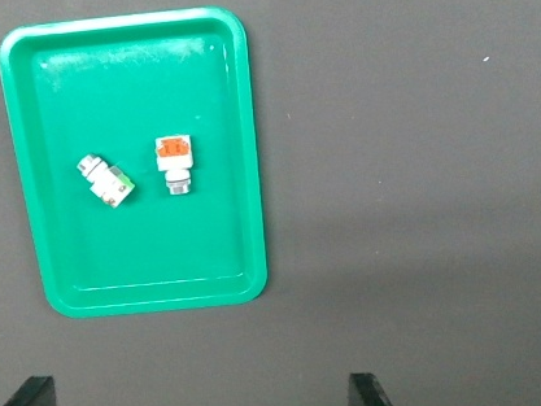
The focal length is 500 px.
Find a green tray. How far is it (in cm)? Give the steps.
Position in the image: (100, 86)
Endpoints: (119, 17), (148, 310)
Apparent span = sqrt((148 - 119)^2 + (310 - 17)^2) = 294 px
Real span ≈ 32.9 cm
Depth = focal length * real span / apparent span = 500 * 32.9 / 294 = 56.0 cm
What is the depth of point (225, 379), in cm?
65.3
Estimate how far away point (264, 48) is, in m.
0.55
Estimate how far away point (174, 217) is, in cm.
59.8
